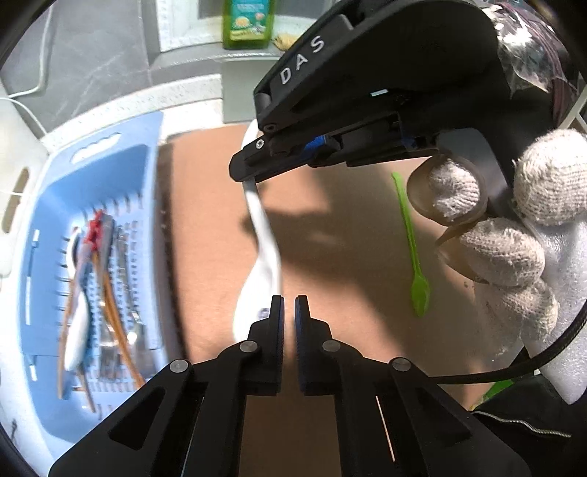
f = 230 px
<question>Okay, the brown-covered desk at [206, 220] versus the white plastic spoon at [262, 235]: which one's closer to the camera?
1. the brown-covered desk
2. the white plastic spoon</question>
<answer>2.</answer>
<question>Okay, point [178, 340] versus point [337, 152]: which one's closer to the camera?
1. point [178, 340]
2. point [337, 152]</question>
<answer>2.</answer>
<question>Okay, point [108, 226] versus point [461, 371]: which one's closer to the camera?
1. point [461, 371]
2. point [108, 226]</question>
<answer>1.</answer>
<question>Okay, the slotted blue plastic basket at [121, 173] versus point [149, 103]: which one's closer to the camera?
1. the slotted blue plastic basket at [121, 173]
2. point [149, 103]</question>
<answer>1.</answer>
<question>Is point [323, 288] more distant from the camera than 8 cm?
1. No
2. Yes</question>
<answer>2.</answer>
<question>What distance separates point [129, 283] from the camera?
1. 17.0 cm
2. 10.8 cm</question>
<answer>1.</answer>
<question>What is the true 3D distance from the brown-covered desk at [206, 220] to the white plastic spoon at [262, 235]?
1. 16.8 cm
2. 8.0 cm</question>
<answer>2.</answer>
